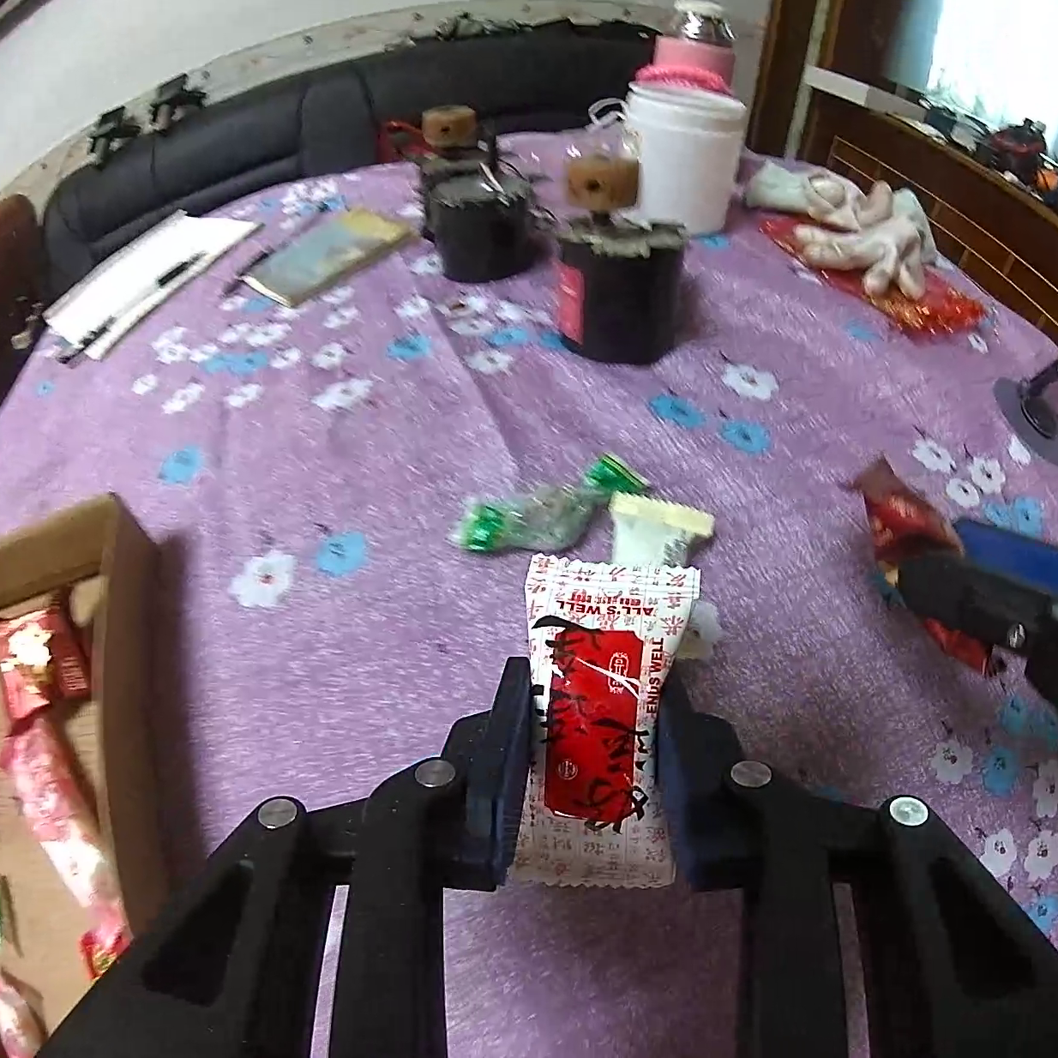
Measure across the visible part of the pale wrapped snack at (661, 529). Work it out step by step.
Real size ~ 3.5 cm
Edges: (612, 529), (713, 531)
Apparent size = sqrt((713 - 612)**2 + (531 - 529)**2) = 101 px
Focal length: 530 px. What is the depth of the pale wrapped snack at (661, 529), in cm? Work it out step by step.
Depth = focal length * real size / apparent size = 530 * 3.5 / 101 = 18.4 cm
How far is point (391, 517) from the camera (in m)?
0.182
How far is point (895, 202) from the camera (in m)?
0.315
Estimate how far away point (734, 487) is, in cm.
19.9
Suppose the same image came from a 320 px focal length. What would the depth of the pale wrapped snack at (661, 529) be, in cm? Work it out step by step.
Depth = focal length * real size / apparent size = 320 * 3.5 / 101 = 11.1 cm
